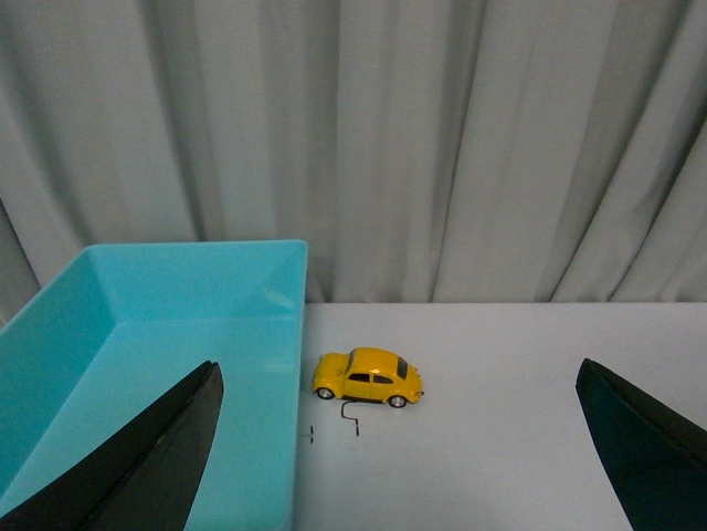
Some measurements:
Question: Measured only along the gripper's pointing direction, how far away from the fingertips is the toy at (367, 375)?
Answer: Still 22.7 centimetres.

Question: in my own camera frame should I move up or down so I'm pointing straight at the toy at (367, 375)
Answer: Down, in the image.

